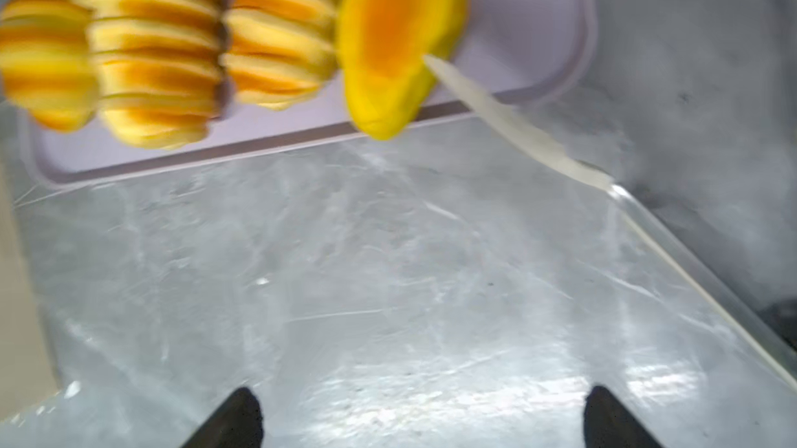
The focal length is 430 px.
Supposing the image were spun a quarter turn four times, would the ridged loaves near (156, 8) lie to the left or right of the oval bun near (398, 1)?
Left
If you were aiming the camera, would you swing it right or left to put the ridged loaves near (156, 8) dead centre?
Left
